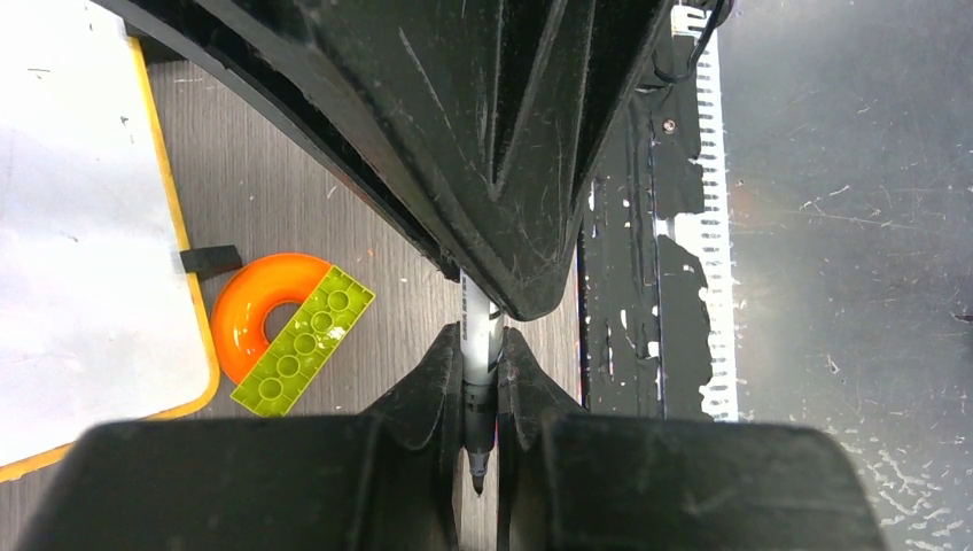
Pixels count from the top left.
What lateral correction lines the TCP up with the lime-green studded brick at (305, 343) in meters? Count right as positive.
-0.11

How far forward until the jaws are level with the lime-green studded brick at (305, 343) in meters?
0.08

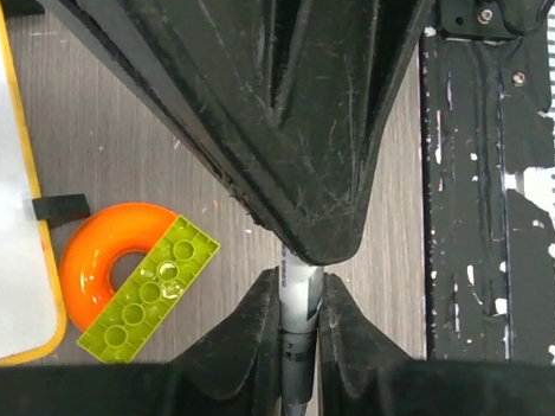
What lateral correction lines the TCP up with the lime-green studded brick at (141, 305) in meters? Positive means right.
-0.10

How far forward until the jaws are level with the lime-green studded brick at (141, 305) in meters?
0.08

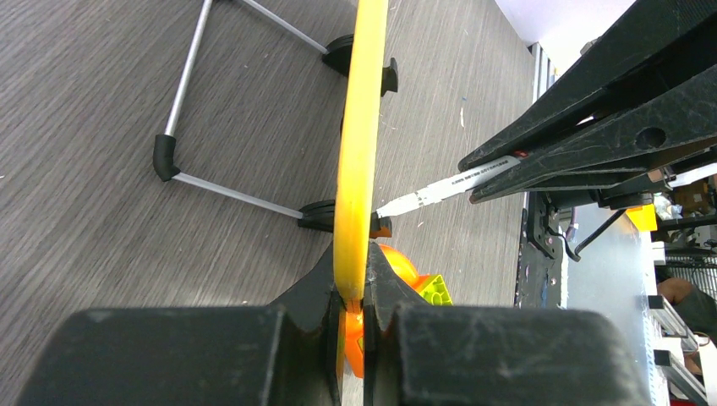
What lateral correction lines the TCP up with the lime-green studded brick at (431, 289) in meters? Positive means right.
+0.06

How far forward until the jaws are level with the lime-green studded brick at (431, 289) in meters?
0.06

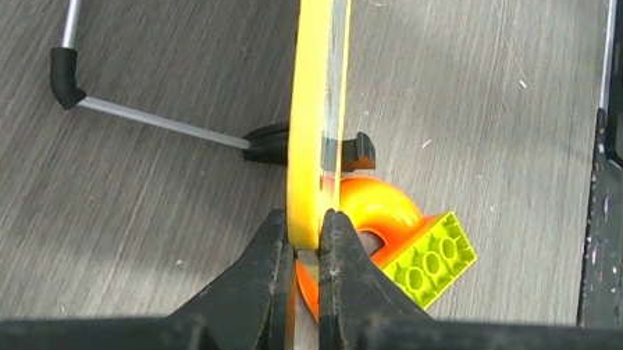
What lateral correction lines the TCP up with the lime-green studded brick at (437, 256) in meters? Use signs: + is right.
+0.07

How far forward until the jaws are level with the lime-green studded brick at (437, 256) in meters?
0.09

